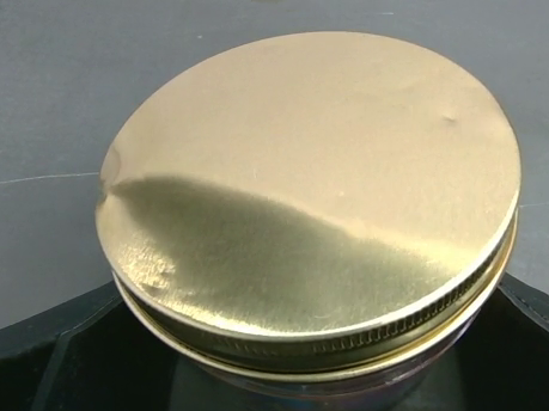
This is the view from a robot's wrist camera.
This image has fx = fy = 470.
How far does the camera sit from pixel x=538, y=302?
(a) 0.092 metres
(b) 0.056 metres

a

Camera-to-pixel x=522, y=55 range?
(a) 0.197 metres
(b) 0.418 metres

a

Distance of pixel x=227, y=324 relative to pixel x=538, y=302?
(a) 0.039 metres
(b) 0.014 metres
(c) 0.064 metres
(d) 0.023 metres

c

